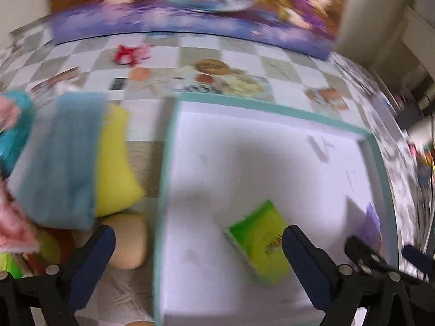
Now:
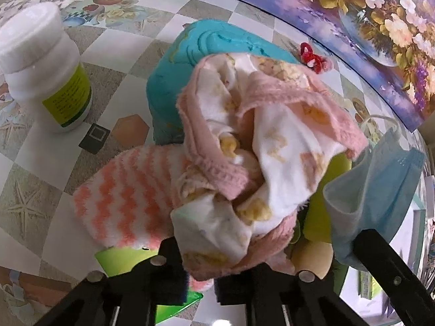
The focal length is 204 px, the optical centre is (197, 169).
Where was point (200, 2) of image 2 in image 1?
[48, 61]
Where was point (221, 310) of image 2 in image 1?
hidden
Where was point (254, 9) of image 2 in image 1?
[92, 40]
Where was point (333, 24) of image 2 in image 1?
[160, 8]
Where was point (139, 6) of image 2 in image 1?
[9, 88]
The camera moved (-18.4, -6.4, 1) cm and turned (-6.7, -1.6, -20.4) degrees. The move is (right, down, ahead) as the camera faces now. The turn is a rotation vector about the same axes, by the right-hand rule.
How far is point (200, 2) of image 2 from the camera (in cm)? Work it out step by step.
Same point in image 1: (48, 61)
Lens distortion: too large to triangulate
Estimated depth ≈ 22.9 cm
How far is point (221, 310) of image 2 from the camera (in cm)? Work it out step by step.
Same point in image 1: hidden, so can't triangulate
Estimated depth ≈ 13.7 cm
